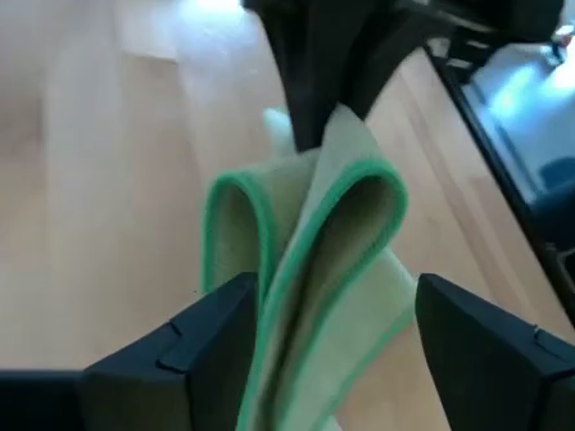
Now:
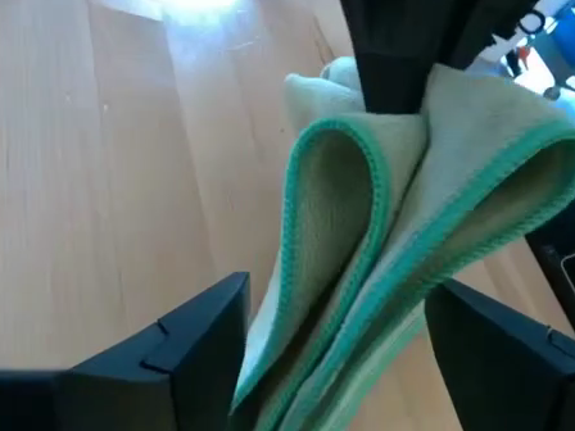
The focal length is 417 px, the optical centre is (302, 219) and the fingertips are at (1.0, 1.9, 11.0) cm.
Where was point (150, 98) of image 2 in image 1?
[169, 127]
